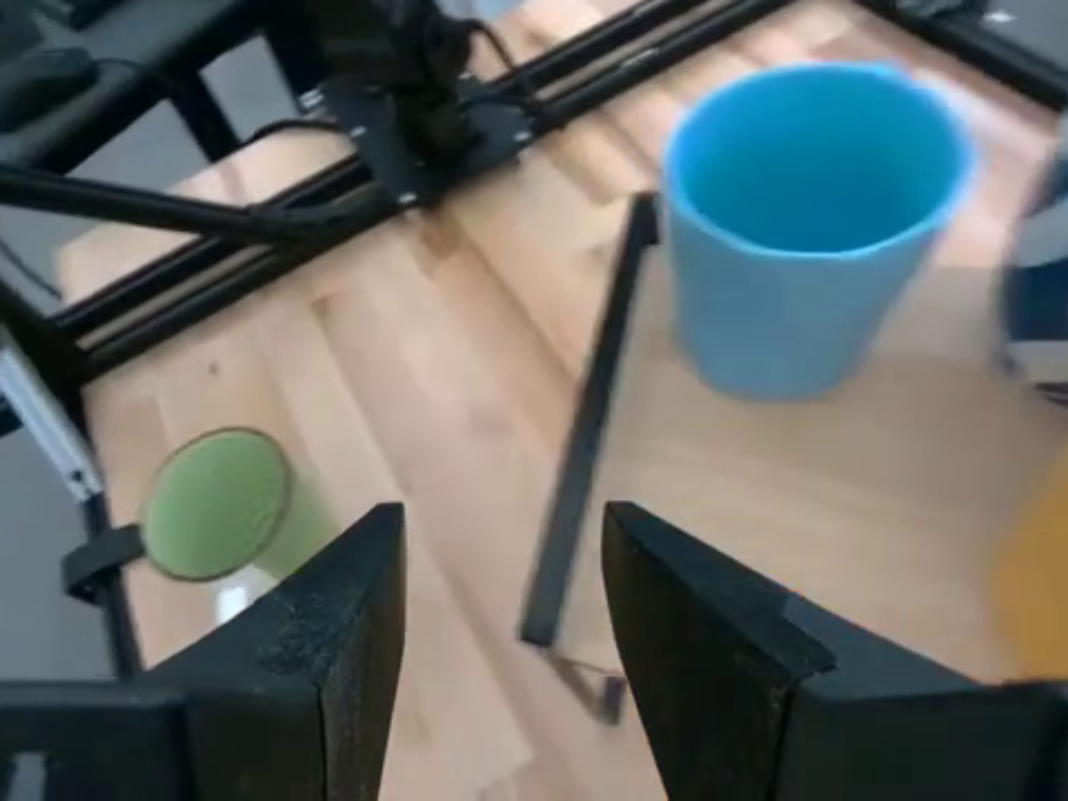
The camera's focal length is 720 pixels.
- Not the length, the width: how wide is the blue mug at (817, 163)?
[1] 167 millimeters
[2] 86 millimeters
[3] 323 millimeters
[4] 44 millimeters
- [2]
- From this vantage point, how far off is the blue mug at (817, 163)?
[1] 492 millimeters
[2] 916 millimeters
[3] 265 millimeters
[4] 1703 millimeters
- [3]
